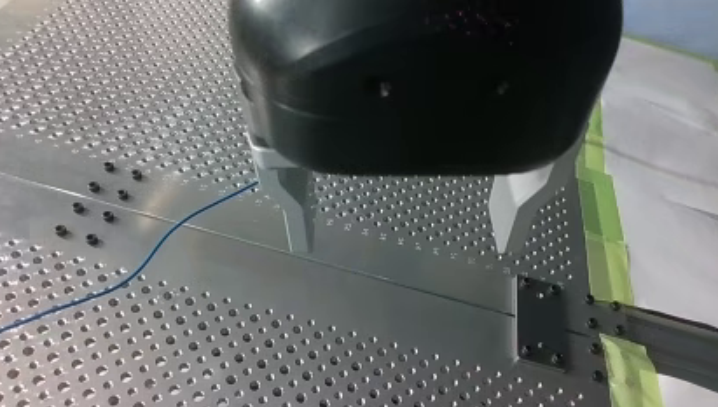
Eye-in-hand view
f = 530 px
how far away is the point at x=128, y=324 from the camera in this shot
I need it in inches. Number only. 18.0
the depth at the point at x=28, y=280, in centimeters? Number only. 46.5
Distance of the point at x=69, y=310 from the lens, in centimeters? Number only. 45.4
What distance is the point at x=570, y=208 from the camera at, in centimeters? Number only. 65.8
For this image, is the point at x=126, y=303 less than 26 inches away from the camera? yes
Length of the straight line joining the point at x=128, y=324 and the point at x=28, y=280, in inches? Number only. 3.8
